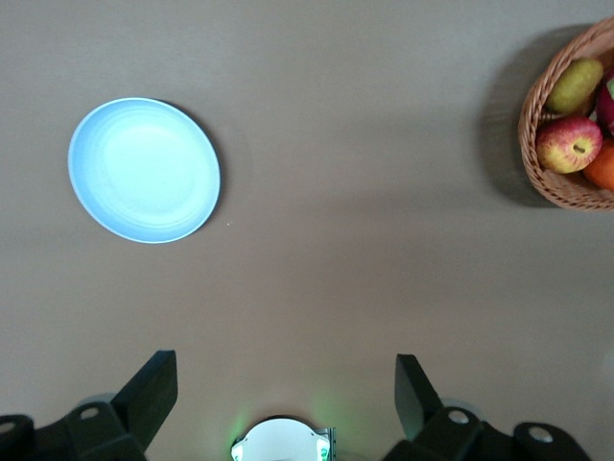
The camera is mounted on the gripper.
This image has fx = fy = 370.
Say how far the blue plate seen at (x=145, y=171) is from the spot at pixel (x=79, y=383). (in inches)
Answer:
It comes to 16.3 in.
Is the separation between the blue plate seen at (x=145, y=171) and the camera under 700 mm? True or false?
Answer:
true
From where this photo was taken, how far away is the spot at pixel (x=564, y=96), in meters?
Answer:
Looks like 0.460 m.
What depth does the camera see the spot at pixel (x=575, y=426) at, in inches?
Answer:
Somewhere near 29.7 in.
